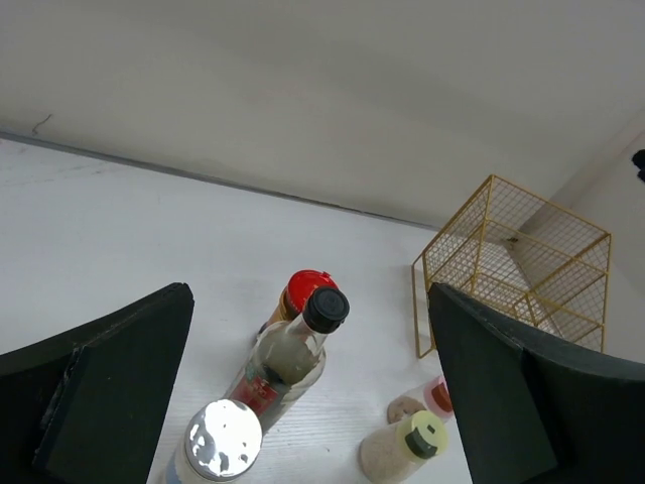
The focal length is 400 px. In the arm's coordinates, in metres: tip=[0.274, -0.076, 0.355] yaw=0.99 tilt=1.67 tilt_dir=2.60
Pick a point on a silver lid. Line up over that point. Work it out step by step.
Silver lid: pixel (225, 433)
Where the gripper would land: (203, 456)
Offset right in the image ≈ 0.013 m
Offset up in the image ≈ 0.019 m
Image right, in the arm's axes = (cos(yaw), sin(yaw)) = (cos(0.99), sin(0.99)) = (0.549, 0.836)
Image up, in the arm's axes = (-sin(yaw), cos(yaw)) = (-0.836, 0.549)
Move = offset right · image right + offset up · image up = 0.013 · (0.549, 0.836) + 0.019 · (-0.836, 0.549) = (-0.009, 0.021) m
Goal = tip + move = (0.274, -0.076) + (-0.009, 0.021) = (0.265, -0.055) m
Length of the move = √((-0.009)² + 0.021²) = 0.023 m
Lined up to begin with (within 0.02 m)? 0.023 ≥ 0.02, so no
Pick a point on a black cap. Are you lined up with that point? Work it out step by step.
Black cap: pixel (326, 312)
Where the gripper would land: (203, 456)
Offset right in the image ≈ 0.054 m
Offset up in the image ≈ 0.078 m
Image right, in the arm's axes = (cos(yaw), sin(yaw)) = (cos(0.99), sin(0.99)) = (0.549, 0.836)
Image up, in the arm's axes = (-sin(yaw), cos(yaw)) = (-0.836, 0.549)
Move = offset right · image right + offset up · image up = 0.054 · (0.549, 0.836) + 0.078 · (-0.836, 0.549) = (-0.036, 0.088) m
Goal = tip + move = (0.274, -0.076) + (-0.036, 0.088) = (0.238, 0.012) m
Length of the move = √((-0.036)² + 0.088²) = 0.095 m
Lined up (within 0.02 m)? 0.095 ≥ 0.02, so no
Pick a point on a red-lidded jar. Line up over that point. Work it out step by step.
Red-lidded jar: pixel (305, 281)
Where the gripper would land: (203, 456)
Offset right in the image ≈ 0.077 m
Offset up in the image ≈ 0.200 m
Image right, in the arm's axes = (cos(yaw), sin(yaw)) = (cos(0.99), sin(0.99)) = (0.549, 0.836)
Image up, in the arm's axes = (-sin(yaw), cos(yaw)) = (-0.836, 0.549)
Move = offset right · image right + offset up · image up = 0.077 · (0.549, 0.836) + 0.200 · (-0.836, 0.549) = (-0.125, 0.174) m
Goal = tip + move = (0.274, -0.076) + (-0.125, 0.174) = (0.149, 0.098) m
Length of the move = √((-0.125)² + 0.174²) = 0.214 m
Lined up to begin with (within 0.02 m)? 0.214 ≥ 0.02, so no
